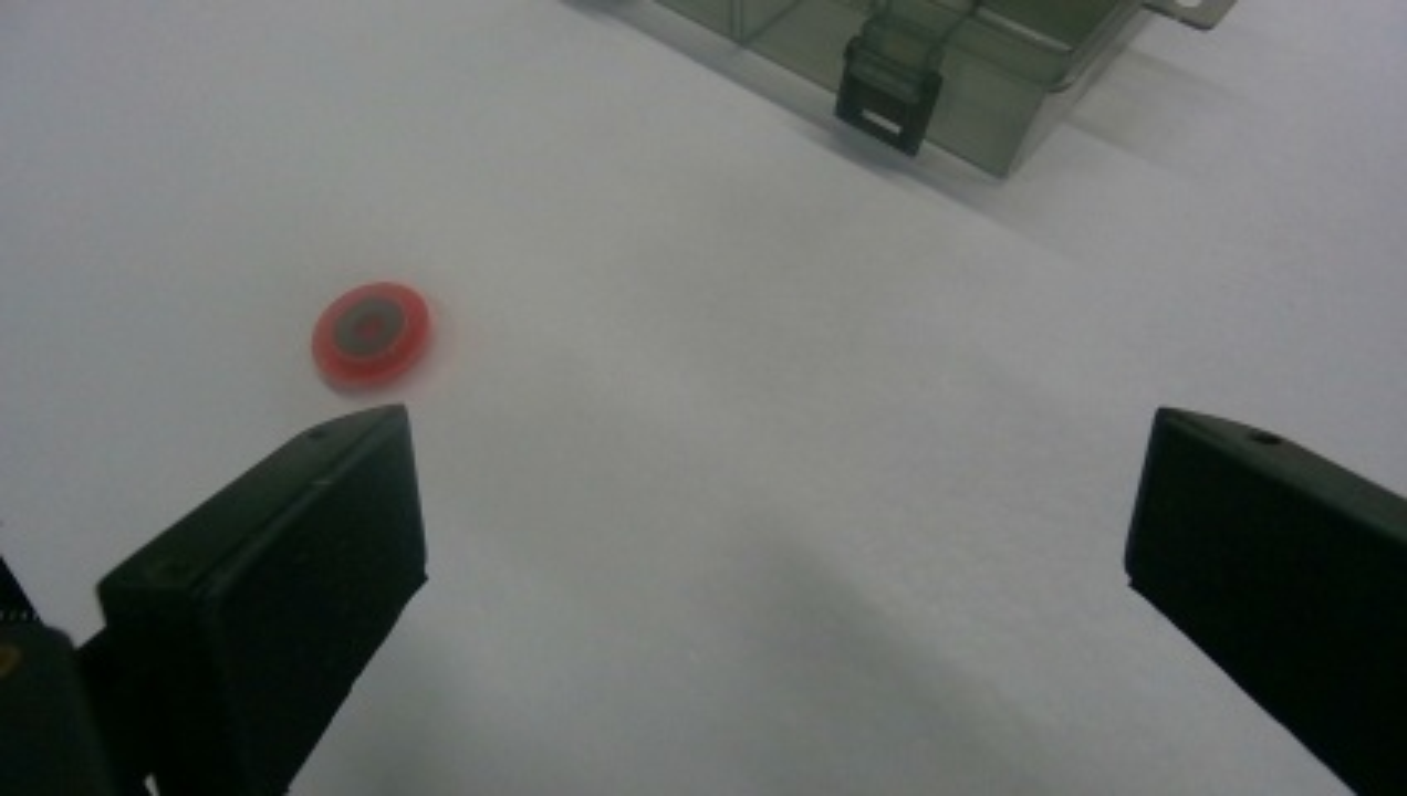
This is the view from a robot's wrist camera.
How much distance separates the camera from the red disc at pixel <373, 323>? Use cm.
approximately 18.0 centimeters
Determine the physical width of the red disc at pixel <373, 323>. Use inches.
approximately 1.2 inches
